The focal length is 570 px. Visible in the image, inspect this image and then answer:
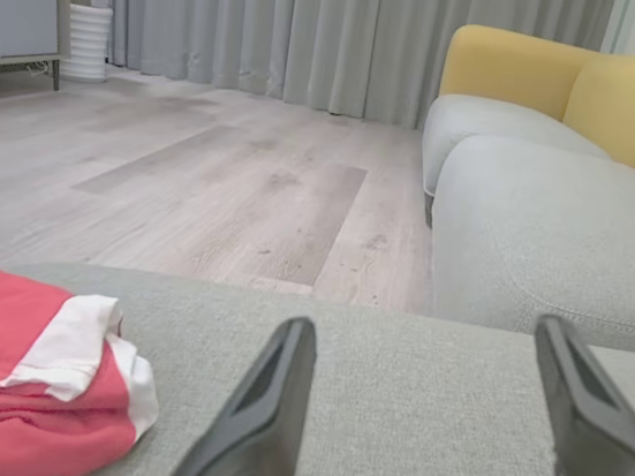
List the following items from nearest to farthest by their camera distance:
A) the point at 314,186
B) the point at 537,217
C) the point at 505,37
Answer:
the point at 537,217
the point at 314,186
the point at 505,37

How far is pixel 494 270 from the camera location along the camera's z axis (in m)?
0.680

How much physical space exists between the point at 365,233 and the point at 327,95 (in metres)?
2.206

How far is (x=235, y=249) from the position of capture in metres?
1.440

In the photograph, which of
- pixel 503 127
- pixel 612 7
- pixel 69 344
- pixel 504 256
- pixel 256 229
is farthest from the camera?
pixel 612 7

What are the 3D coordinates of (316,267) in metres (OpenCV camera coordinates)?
(0.000, 0.074, 1.402)

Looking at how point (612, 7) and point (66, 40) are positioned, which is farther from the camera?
point (612, 7)

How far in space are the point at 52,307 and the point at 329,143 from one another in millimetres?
2553

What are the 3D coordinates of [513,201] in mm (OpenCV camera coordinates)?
(317, -62, 887)

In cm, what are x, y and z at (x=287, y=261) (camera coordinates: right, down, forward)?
(-6.9, 5.8, 141.9)

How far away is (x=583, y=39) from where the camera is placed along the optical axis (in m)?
3.326

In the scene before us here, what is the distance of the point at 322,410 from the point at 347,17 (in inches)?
138.91

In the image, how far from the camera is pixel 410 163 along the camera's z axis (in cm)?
267.6

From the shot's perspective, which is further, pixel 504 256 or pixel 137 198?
pixel 137 198

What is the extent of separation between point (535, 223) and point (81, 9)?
2.865 m

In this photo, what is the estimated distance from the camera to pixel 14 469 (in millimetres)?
218

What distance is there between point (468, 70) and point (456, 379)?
2.638 meters

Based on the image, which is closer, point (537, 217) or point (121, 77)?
point (537, 217)

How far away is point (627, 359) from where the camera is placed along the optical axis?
1.269 feet

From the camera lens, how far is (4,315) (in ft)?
0.907

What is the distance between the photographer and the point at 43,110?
8.173 ft

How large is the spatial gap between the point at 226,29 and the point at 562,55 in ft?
6.807

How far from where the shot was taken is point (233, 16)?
3.689m
